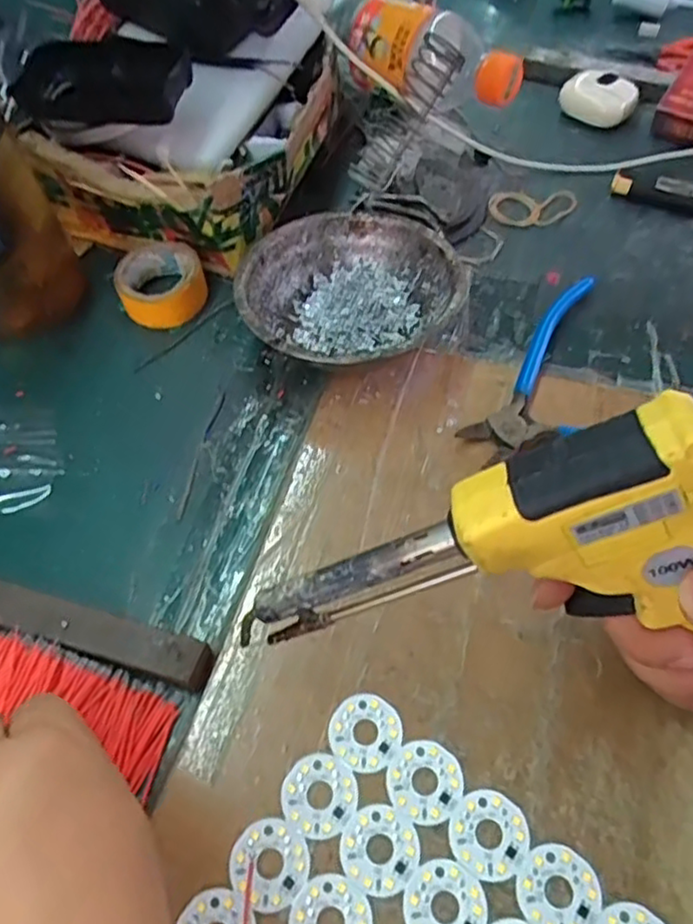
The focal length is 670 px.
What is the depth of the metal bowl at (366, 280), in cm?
39.4
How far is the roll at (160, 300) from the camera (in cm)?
42.4
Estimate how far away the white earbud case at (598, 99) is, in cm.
50.4
